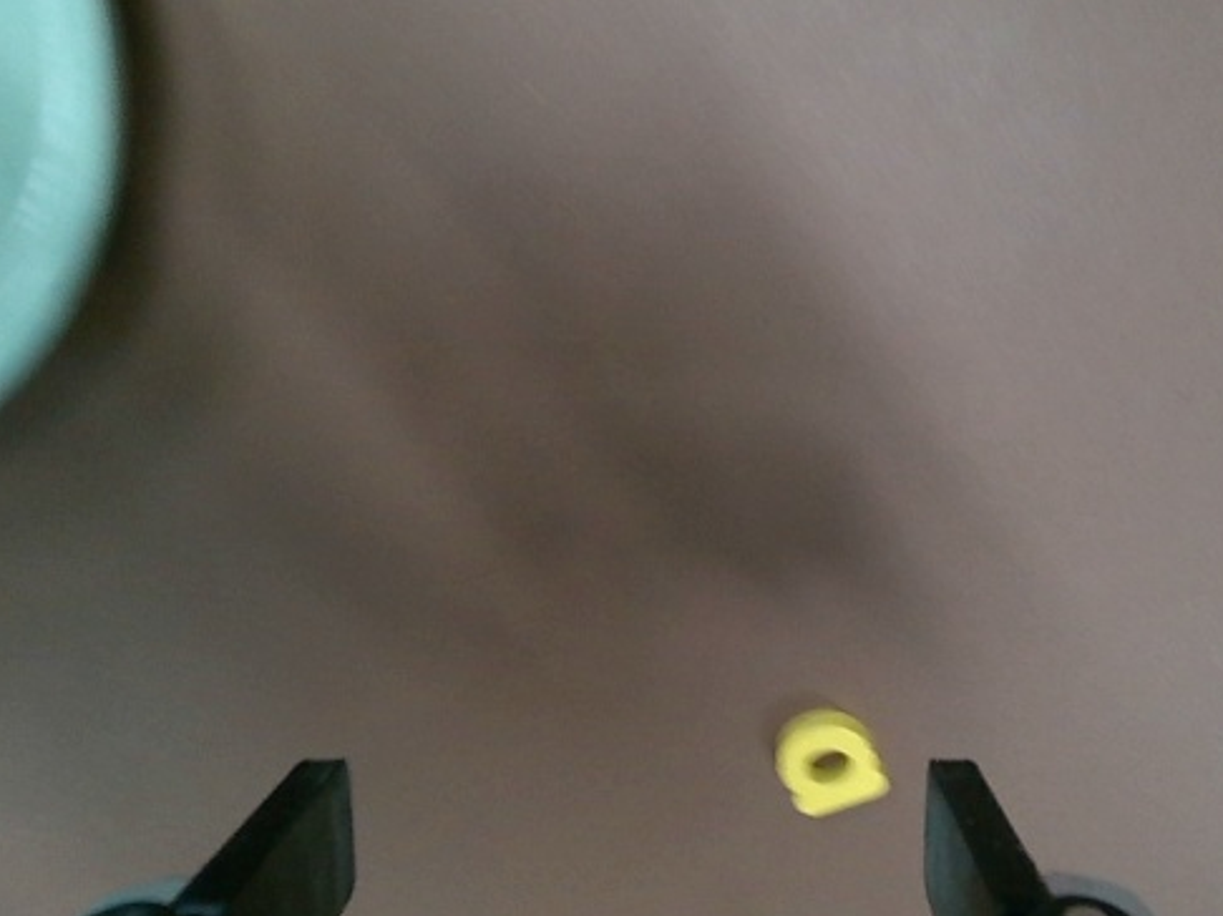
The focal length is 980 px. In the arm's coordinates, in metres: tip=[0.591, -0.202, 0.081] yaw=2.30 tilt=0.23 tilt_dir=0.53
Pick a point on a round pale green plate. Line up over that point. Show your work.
Round pale green plate: pixel (3, 46)
Where the gripper would land: (676, 551)
Gap right in the image ≈ -0.145 m
Gap up in the image ≈ 0.123 m
Image right, in the arm's axes = (cos(yaw), sin(yaw)) = (cos(2.30), sin(2.30)) = (-0.666, 0.746)
Image up, in the arm's axes = (-sin(yaw), cos(yaw)) = (-0.746, -0.666)
Move = gap right × image right + gap up × image up = -0.145 × (-0.666, 0.746) + 0.123 × (-0.746, -0.666) = (0.005, -0.190) m
Target = tip + move = (0.591, -0.202) + (0.005, -0.190) = (0.596, -0.392) m
Length of the move = √(0.005² + (-0.190)²) = 0.190 m
Lined up before moving (within 0.02 m)? 0.190 ≥ 0.02, so no
